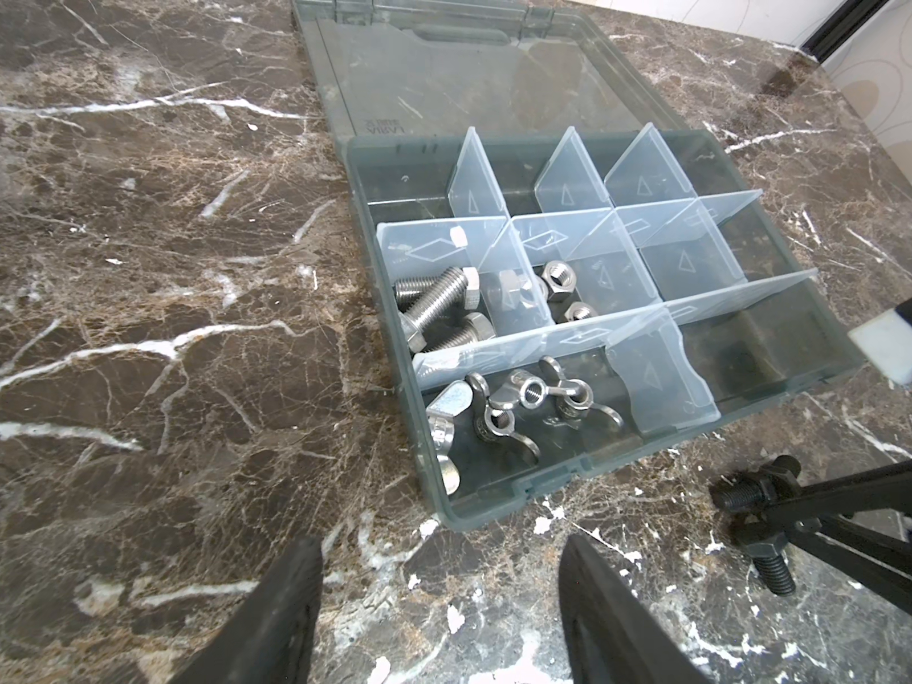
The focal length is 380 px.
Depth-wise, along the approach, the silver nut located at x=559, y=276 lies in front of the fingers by 19.7 centimeters.
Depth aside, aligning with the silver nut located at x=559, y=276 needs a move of 8.5 centimeters to the right and 0.3 centimeters up.
